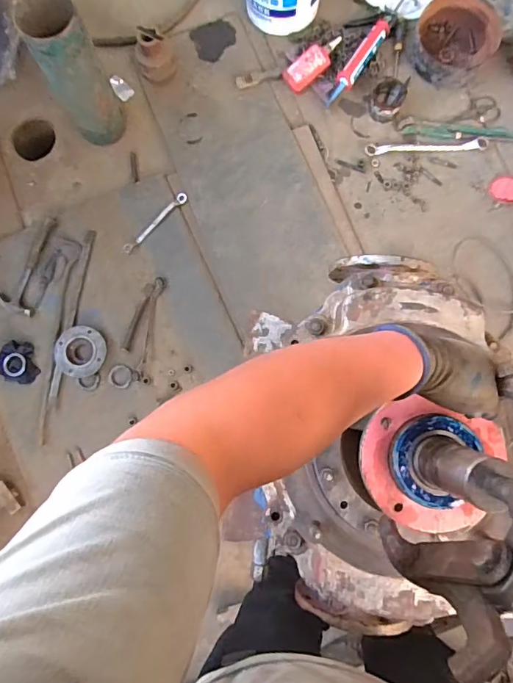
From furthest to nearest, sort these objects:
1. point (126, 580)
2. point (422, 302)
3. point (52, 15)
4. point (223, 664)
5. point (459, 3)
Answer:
point (459, 3), point (52, 15), point (422, 302), point (223, 664), point (126, 580)

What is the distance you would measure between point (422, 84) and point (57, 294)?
1335 millimetres

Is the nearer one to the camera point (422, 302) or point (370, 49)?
point (422, 302)

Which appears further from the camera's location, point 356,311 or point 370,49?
point 370,49

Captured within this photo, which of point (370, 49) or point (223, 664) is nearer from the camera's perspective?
point (223, 664)

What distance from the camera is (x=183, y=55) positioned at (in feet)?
5.05

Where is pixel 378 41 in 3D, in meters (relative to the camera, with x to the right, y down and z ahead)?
(0.386, -0.948, 1.483)

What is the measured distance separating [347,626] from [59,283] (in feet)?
3.99

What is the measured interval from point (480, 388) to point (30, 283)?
1.39 meters

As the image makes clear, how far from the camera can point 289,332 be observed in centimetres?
73.8

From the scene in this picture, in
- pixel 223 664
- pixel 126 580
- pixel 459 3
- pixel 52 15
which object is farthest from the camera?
pixel 459 3

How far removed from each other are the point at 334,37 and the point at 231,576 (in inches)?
67.43

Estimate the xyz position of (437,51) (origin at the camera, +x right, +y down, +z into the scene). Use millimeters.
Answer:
(588, -941, 1523)

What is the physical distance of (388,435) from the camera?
51.8cm

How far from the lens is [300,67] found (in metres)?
1.51

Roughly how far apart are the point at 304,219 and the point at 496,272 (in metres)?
0.59

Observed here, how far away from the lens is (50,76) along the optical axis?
4.094 feet

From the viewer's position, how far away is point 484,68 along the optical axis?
1490 mm

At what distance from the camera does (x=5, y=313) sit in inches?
56.72

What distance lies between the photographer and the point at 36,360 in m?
1.41

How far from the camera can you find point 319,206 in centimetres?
145.1

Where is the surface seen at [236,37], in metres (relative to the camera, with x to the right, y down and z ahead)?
(-0.068, -1.020, 1.572)

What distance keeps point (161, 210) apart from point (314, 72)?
0.67 m
